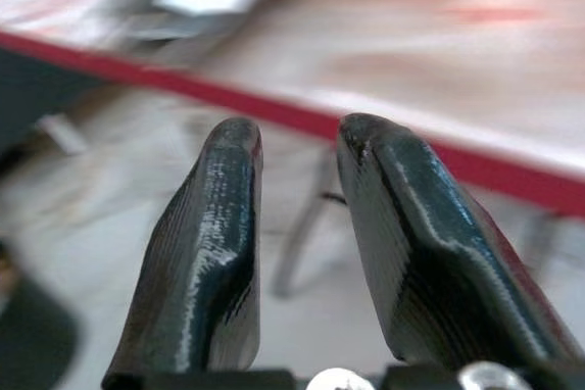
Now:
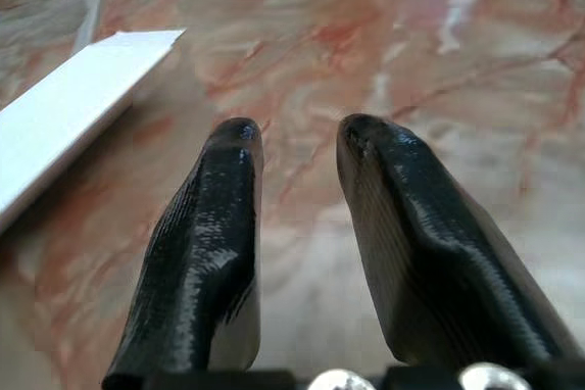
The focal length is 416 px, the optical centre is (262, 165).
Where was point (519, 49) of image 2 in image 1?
out of view
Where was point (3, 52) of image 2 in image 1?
out of view
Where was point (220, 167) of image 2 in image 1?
on the gripper
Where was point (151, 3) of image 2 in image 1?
out of view
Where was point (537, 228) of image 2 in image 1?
out of view
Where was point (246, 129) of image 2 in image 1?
on the gripper
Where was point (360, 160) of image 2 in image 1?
on the gripper
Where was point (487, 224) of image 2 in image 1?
on the gripper
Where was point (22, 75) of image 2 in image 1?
out of view
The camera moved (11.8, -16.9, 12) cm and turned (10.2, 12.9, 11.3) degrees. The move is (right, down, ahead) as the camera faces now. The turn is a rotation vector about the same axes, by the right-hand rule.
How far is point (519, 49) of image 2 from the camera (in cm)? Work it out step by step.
Same point in image 1: out of view, so can't triangulate
Depth by eye ≈ 20.8 cm
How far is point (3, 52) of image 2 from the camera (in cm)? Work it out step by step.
Same point in image 1: out of view, so can't triangulate
Depth by eye ≈ 45.2 cm
